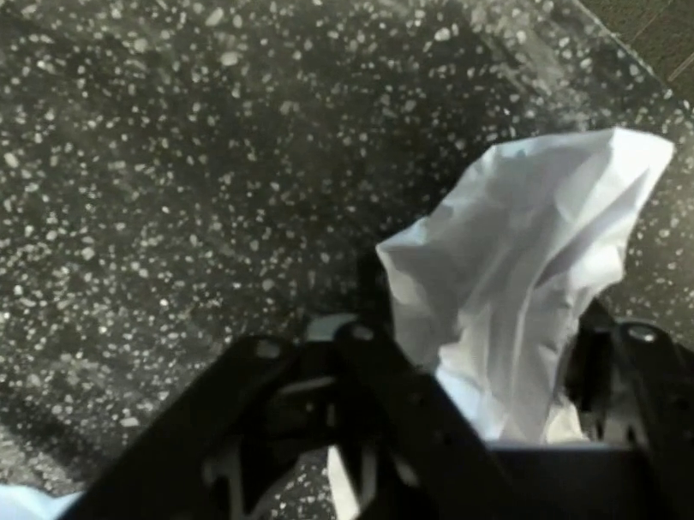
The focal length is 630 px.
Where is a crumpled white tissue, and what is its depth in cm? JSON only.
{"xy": [529, 236], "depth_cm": 14.9}
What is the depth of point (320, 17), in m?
0.151
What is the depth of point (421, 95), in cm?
15.6
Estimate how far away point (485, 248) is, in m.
0.154
